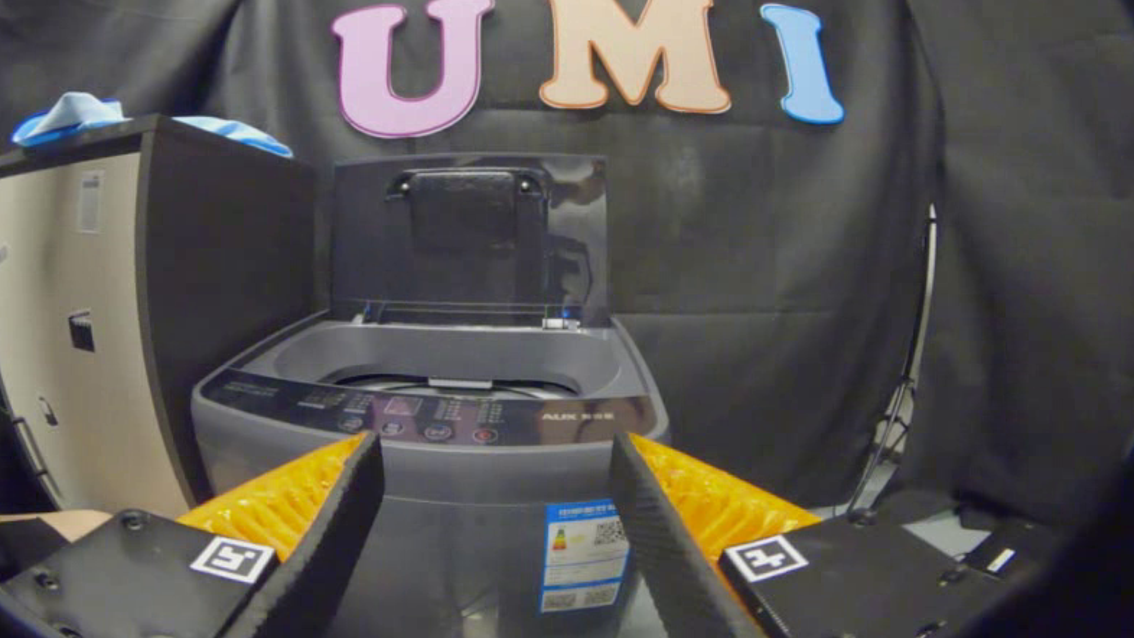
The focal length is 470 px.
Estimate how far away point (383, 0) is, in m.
0.741
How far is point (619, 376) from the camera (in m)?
0.369
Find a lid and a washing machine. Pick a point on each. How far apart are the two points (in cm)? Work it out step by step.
Lid: pixel (469, 231), depth ≈ 55.3 cm
Washing machine: pixel (469, 357), depth ≈ 52.4 cm
Difference across the image ≈ 16.5 cm
Depth difference = 55.3 − 52.4 = 2.9 cm
Distance = √(difference across the image² + depth difference²) = √(16.5² + 2.9²) = 16.8 cm
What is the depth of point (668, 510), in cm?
9.1
